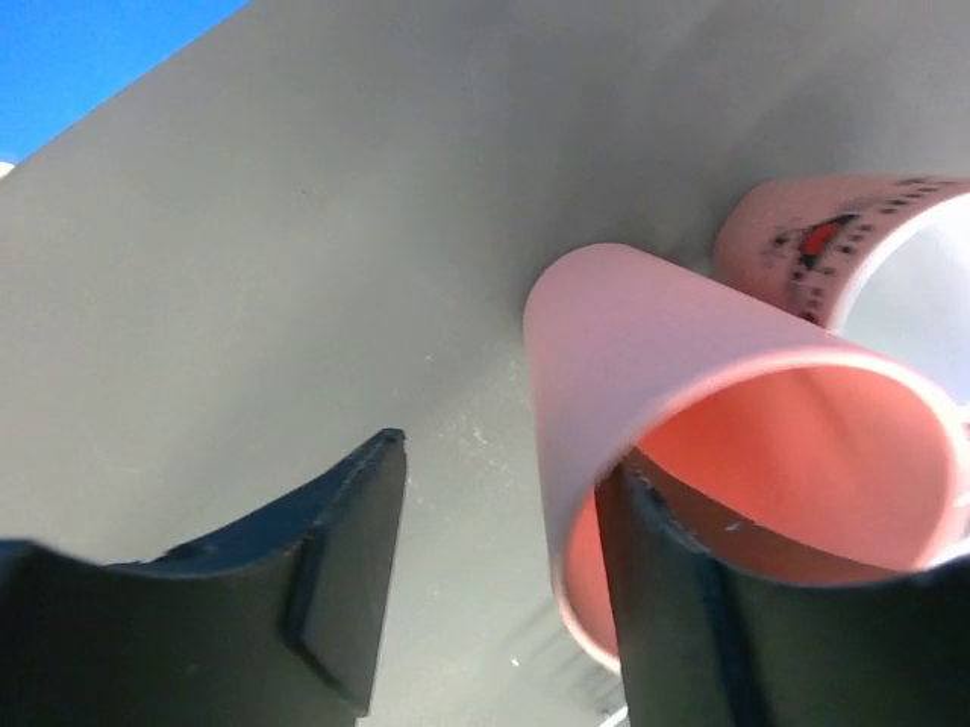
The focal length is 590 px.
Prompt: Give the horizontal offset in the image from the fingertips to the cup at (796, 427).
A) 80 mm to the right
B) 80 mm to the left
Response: A

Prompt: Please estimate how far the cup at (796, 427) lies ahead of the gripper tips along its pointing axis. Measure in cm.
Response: 0.7 cm

